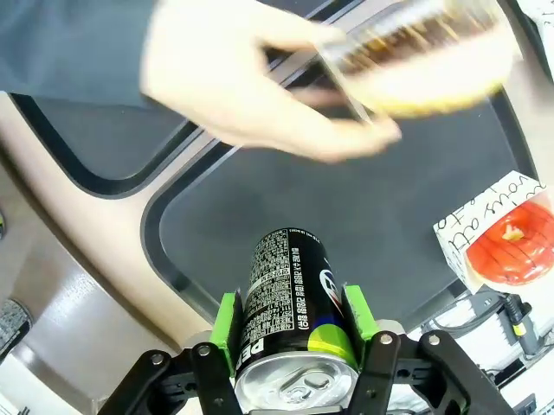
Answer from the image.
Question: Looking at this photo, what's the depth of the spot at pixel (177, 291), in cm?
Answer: 27.8 centimeters from the camera.

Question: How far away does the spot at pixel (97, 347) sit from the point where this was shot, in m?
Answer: 0.320 meters or so.

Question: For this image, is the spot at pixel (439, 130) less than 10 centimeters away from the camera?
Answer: No

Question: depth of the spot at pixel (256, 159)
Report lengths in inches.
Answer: The spot at pixel (256, 159) sits about 9.6 inches away.

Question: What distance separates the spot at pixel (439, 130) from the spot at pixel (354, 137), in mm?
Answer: Just about 134 millimeters.

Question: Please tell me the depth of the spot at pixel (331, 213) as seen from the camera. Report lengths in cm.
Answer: Around 26.0 centimeters.

